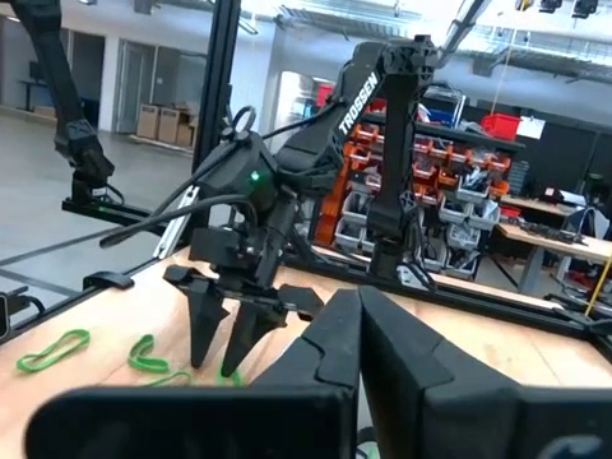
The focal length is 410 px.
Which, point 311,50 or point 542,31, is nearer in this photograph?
point 542,31

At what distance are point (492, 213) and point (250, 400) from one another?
2.231m

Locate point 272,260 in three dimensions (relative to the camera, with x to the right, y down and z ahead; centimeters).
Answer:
(-3.3, 3.1, 40.9)

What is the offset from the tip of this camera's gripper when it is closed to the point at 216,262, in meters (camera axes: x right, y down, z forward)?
(-0.099, 0.012, 0.289)

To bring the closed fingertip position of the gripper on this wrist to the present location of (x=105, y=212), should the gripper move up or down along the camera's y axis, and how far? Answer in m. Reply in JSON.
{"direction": "up", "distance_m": 0.052}

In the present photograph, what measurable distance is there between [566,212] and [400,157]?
10.706ft

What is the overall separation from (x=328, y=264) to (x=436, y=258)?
5.458ft

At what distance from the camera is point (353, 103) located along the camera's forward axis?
0.471 m

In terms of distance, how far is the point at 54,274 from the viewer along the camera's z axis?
7.514 feet

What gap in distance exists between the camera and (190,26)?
4.553 m

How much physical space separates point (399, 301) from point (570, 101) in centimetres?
434.8

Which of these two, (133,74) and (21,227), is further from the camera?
(133,74)

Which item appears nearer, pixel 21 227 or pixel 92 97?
pixel 21 227

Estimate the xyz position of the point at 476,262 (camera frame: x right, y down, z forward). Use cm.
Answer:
(93.2, 17.8, 222.7)

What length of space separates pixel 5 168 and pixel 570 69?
5.716 meters

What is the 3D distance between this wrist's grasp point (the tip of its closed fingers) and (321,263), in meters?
0.629

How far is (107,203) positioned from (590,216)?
3537 millimetres

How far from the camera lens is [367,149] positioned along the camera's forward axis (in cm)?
233.4

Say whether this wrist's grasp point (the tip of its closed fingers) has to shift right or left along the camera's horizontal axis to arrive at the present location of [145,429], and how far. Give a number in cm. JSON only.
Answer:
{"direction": "left", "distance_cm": 2.7}

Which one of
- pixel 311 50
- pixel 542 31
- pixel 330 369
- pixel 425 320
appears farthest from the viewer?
pixel 311 50

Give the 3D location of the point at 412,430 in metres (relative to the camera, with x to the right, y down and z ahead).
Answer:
(0.016, 0.030, 0.060)

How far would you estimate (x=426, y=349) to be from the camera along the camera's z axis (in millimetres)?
67

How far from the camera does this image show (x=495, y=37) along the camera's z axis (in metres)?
4.082

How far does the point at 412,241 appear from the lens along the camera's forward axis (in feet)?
2.338

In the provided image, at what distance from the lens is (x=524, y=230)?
2.215m

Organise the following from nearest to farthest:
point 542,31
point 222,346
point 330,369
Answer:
point 330,369 < point 222,346 < point 542,31

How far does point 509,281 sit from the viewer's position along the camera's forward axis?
318.2 cm
